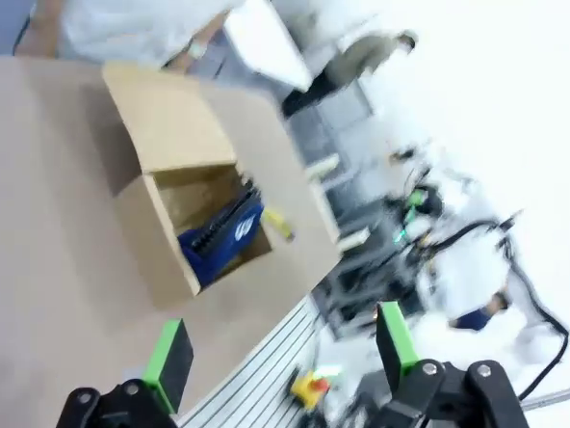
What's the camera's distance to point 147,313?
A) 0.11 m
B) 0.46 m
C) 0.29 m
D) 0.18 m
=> B
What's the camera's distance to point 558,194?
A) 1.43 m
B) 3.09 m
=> B
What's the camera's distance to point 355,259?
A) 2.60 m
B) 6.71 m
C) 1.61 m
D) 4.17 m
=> A
